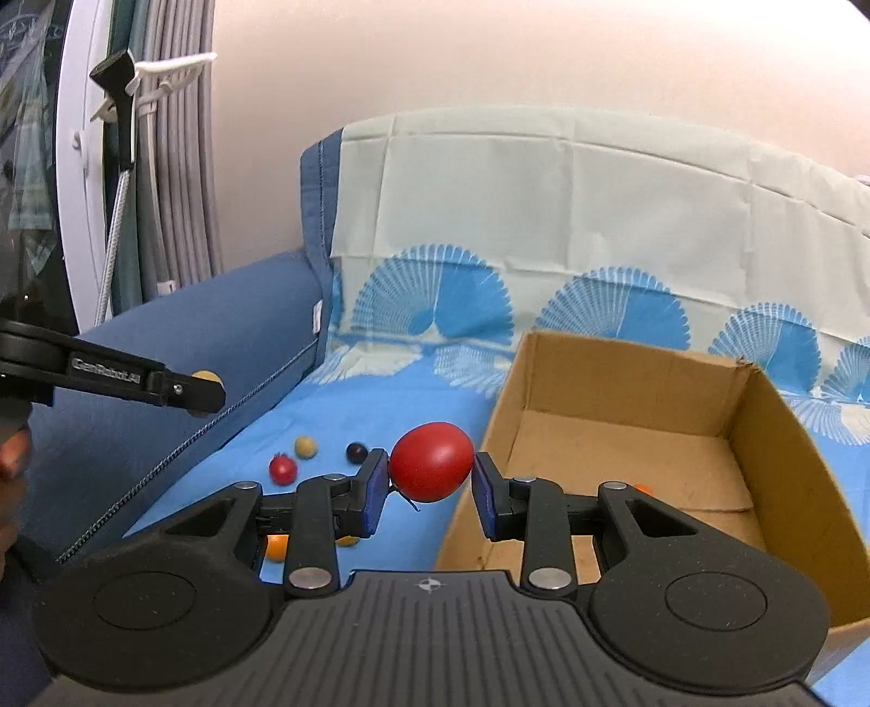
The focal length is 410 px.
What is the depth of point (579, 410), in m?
0.456
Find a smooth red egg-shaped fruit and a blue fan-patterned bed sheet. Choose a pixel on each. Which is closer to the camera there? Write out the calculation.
Smooth red egg-shaped fruit: at (430, 462), depth ≈ 13.0 cm
Blue fan-patterned bed sheet: at (430, 357), depth ≈ 67.7 cm
Depths: 13.0 < 67.7
Answer: smooth red egg-shaped fruit
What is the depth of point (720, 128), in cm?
55.3
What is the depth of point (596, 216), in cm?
56.2
